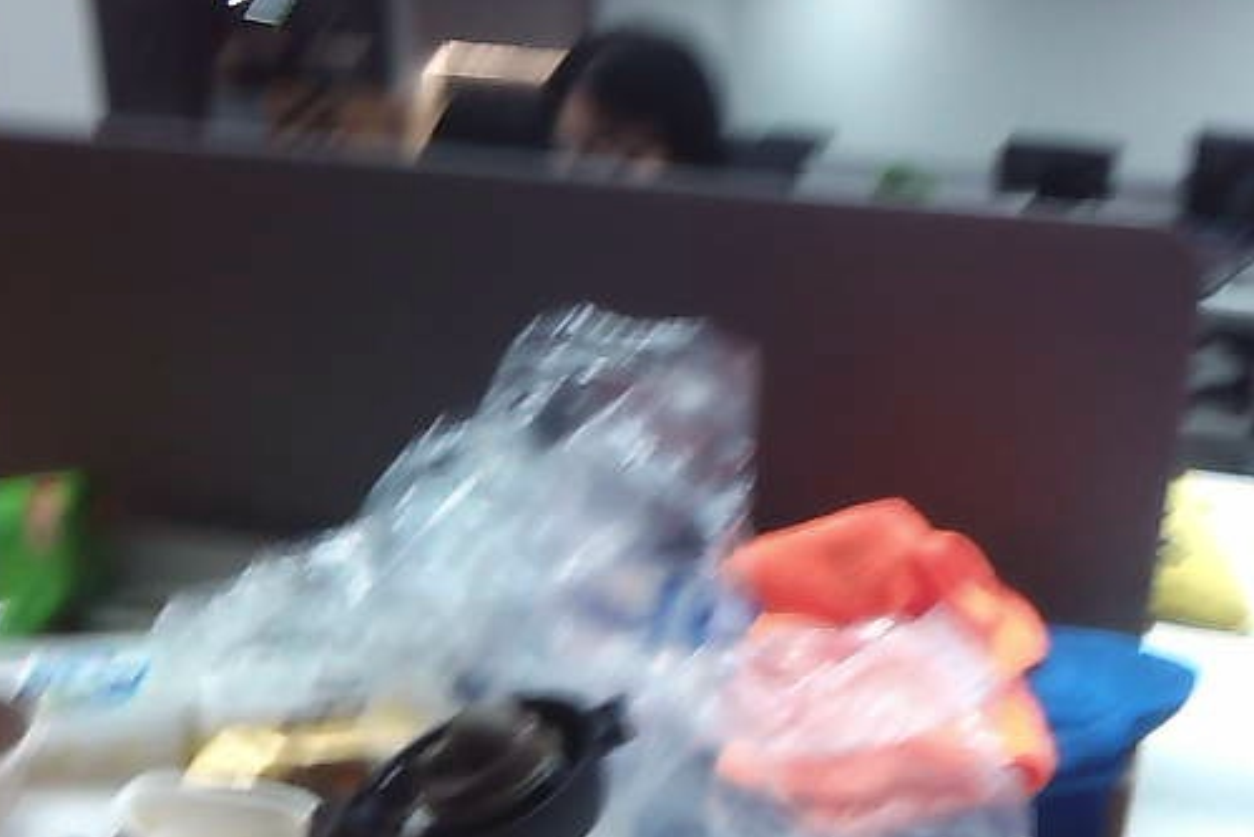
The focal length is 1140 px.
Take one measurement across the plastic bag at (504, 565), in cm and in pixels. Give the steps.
Real size: about 30.3 cm
Opposite edges: (310, 716), (755, 371)
Apparent size = sqrt((755 - 310)^2 + (716 - 371)^2) = 563 px
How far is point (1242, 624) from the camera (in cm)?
96.3
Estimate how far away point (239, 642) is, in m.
0.629
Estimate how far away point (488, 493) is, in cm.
57.9
